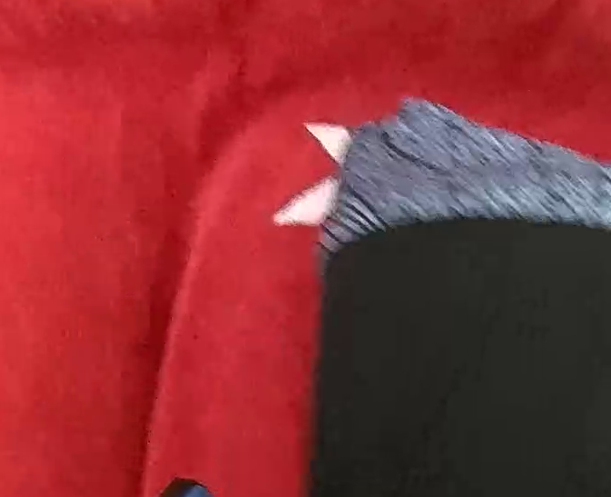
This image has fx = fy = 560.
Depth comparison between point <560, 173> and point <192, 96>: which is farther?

point <192, 96>

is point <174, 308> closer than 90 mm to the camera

no

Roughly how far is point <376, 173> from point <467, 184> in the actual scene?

25 mm

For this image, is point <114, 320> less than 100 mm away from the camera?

no

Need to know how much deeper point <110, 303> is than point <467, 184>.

69 mm

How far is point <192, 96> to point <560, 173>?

165 mm

